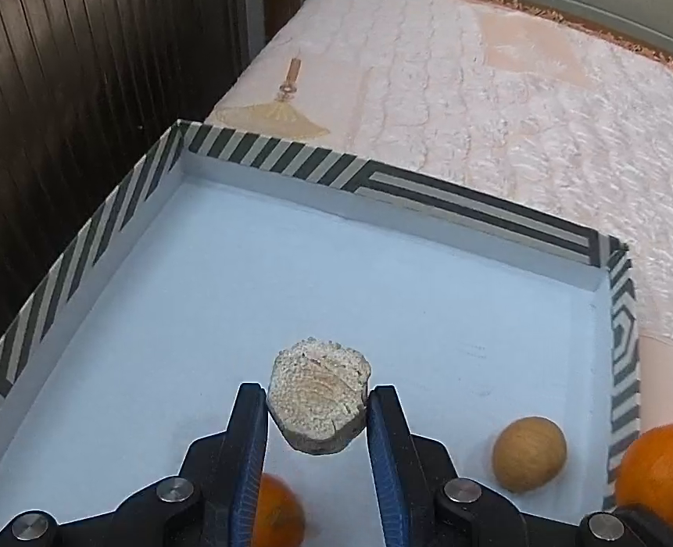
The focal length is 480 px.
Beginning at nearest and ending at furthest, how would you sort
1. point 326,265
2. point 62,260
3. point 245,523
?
1. point 245,523
2. point 62,260
3. point 326,265

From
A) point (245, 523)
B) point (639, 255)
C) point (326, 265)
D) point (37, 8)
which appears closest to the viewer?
point (245, 523)

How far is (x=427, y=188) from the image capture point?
20.7 cm

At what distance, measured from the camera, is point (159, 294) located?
19.9 cm

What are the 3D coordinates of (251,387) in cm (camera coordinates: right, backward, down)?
(-2.0, -11.2, 2.7)

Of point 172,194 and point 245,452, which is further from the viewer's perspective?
point 172,194

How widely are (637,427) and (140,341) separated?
0.19m

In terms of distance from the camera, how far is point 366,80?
1.058 feet

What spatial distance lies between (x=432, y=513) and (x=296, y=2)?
2.401ft

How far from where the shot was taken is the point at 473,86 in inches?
13.02

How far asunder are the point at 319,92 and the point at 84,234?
19.4 centimetres

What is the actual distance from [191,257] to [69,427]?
93mm

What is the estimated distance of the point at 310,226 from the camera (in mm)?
228

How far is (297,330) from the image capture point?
194mm

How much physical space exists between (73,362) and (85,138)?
10.35 inches

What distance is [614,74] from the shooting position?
382mm

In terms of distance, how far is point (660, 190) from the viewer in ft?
0.91

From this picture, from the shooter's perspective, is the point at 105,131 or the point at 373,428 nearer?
the point at 373,428

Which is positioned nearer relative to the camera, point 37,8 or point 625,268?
point 625,268

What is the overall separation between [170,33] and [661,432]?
52.3 cm

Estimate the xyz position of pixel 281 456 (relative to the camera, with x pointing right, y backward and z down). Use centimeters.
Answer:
(-1.9, -16.2, 6.5)

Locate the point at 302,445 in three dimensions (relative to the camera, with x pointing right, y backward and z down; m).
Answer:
(-0.008, -0.109, 0.041)

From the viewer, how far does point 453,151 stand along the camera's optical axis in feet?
0.91
